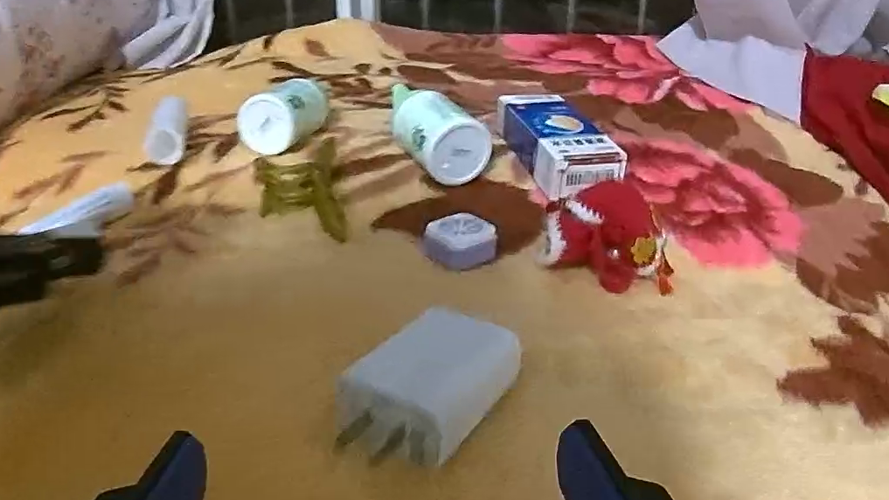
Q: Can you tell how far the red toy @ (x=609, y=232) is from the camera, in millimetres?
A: 236
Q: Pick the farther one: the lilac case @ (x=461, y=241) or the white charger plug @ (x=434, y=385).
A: lilac case
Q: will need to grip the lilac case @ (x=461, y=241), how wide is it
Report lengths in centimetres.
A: 4.0
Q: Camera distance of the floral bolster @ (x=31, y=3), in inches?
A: 17.2
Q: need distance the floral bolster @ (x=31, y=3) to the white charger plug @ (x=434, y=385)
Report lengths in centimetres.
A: 60.4
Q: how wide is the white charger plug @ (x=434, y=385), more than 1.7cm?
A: yep
